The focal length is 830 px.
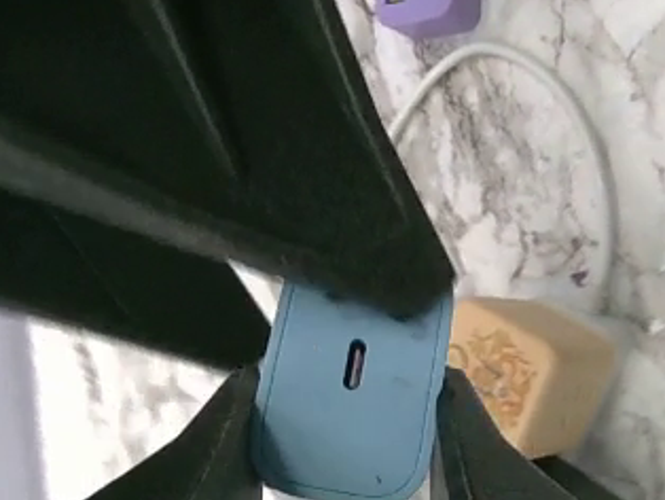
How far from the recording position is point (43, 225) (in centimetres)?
20.5

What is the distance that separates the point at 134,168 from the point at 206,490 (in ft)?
0.156

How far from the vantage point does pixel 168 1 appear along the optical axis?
117 mm

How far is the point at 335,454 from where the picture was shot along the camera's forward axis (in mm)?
113

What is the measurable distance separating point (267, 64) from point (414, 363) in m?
0.050

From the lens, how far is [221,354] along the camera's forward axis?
211 millimetres

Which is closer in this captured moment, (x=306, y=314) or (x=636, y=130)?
(x=306, y=314)

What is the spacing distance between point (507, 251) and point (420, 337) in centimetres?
32.2

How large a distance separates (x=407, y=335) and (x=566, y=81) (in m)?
0.328

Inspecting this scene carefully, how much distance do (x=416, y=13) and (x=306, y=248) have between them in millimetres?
351

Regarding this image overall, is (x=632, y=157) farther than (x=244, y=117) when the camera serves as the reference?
Yes

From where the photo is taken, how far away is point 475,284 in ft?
1.480

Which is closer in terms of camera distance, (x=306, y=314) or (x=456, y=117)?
(x=306, y=314)

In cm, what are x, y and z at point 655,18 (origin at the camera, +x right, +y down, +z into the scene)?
(15.6, -11.2, 39.4)

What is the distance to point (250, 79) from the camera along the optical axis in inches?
4.91

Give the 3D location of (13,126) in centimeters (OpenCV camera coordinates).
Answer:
(-4.0, -1.6, 10.8)

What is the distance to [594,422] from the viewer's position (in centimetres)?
40.5

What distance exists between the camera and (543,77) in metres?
0.427

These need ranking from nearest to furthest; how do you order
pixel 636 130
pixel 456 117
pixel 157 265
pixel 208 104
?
pixel 208 104 < pixel 157 265 < pixel 636 130 < pixel 456 117

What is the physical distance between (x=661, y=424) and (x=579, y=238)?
100 millimetres

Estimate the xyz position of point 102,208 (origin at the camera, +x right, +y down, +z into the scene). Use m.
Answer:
(-0.032, -0.006, 0.118)

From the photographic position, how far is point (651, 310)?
0.389m

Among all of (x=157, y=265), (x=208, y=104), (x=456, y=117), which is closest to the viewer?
(x=208, y=104)
